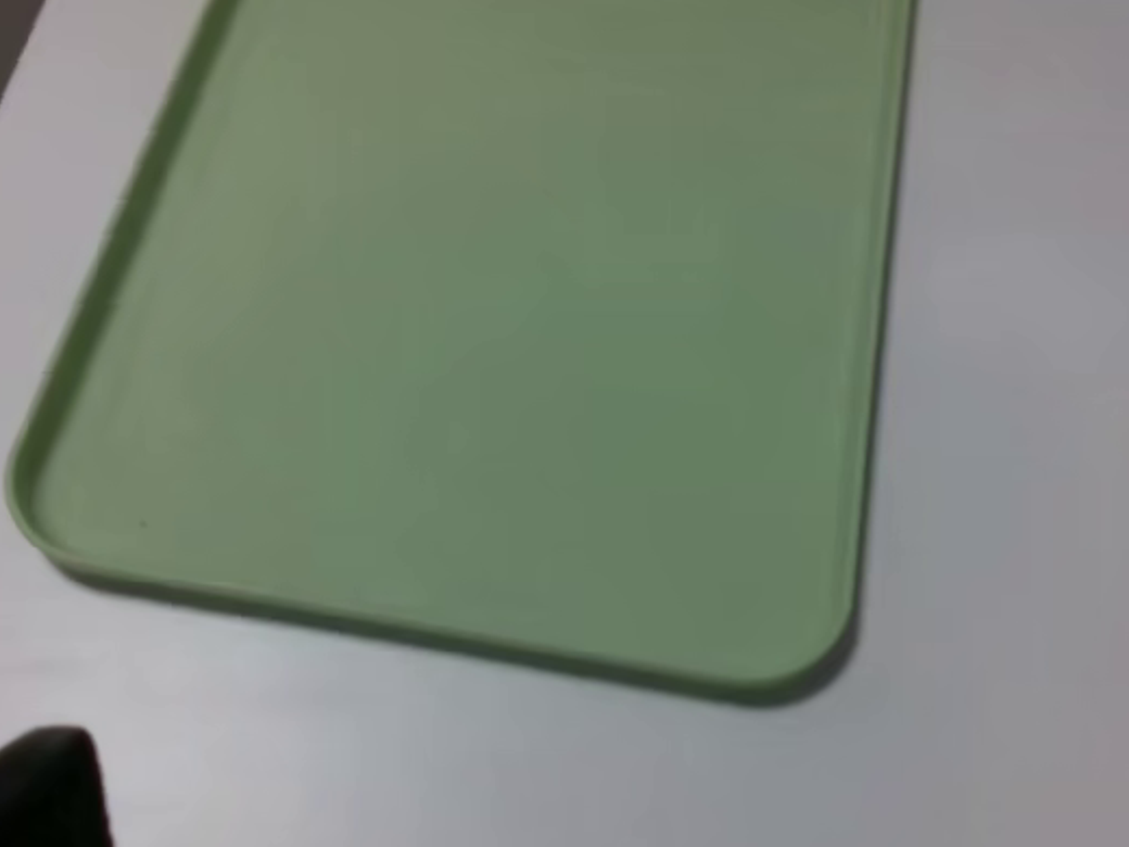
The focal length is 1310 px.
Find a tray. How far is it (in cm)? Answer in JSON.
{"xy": [470, 342], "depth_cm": 44.3}
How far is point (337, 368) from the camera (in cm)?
43.6
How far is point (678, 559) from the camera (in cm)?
40.9
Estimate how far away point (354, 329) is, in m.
0.443
